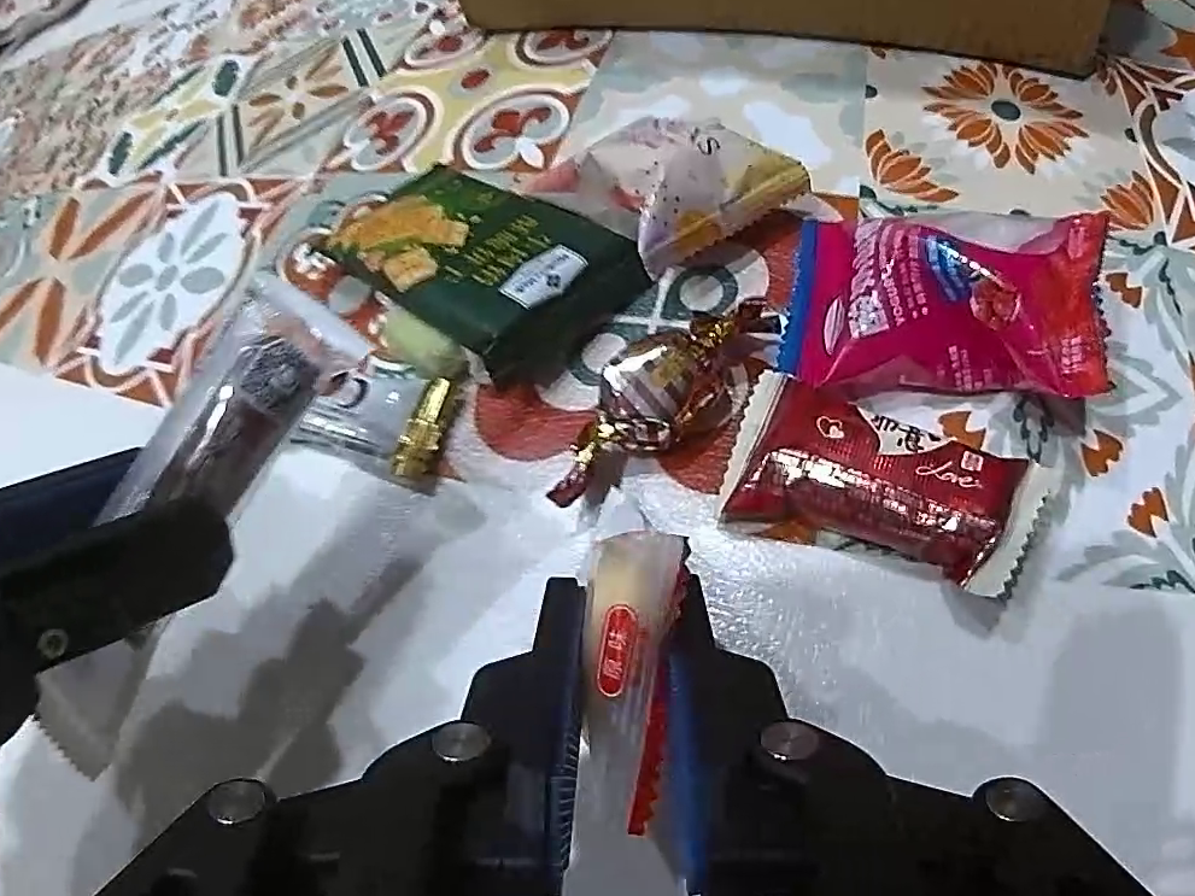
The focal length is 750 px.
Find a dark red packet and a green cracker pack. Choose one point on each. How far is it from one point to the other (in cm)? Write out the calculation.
Dark red packet: pixel (876, 497), depth ≈ 13.0 cm
Green cracker pack: pixel (490, 280), depth ≈ 16.9 cm
Offset across the image ≈ 8.9 cm
Depth offset = 16.9 − 13.0 = 3.9 cm
Distance = √(offset across the image² + depth offset²) = √(8.9² + 3.9²) = 9.7 cm
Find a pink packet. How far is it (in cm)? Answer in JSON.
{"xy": [948, 304], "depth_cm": 14.1}
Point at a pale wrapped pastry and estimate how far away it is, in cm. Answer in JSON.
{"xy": [707, 183], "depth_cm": 16.7}
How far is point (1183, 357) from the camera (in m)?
0.146
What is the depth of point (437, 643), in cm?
14.8
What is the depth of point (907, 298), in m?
0.143
